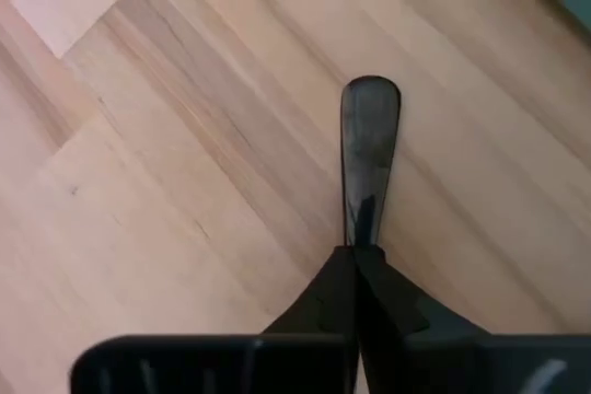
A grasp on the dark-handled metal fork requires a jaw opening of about 0.014 meters.
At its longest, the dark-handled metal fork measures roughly 0.049 meters.
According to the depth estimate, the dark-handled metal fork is 0.101 meters from the camera.
